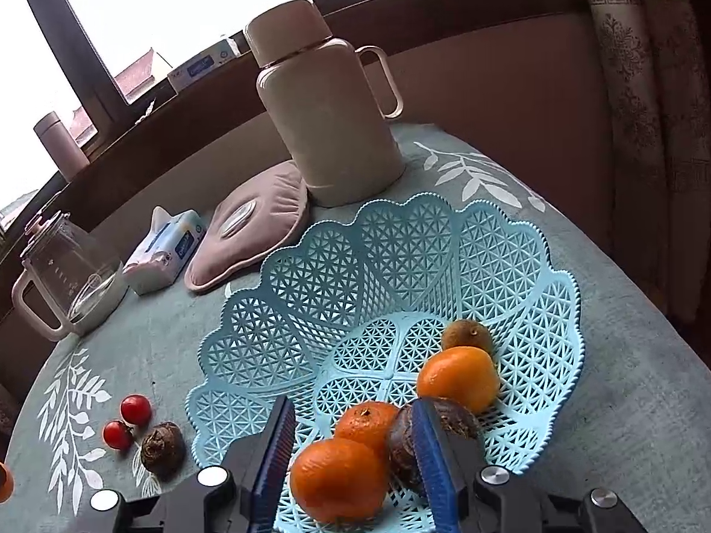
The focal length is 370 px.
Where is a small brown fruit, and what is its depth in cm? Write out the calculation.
Position in the image: (466, 330)
Edges: (442, 333), (491, 337)
Size in the image = √((491 - 442)² + (337 - 333)²) = 49 px
Real size ≈ 2.7 cm
Distance = focal length × real size / size in the image = 370 × 2.7 / 49 = 20.4 cm
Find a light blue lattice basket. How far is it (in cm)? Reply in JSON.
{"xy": [346, 314], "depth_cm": 26.9}
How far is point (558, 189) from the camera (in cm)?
72.9
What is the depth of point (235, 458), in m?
0.090
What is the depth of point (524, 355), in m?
0.174
